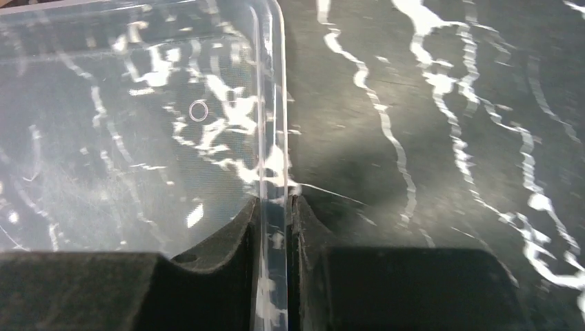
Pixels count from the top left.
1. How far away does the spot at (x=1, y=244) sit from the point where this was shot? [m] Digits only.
0.172
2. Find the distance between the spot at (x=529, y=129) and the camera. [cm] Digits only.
13.1
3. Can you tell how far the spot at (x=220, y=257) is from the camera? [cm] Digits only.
7.3
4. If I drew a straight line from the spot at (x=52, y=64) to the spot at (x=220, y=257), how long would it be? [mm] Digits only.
167
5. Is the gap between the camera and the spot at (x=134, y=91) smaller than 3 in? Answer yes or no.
No.
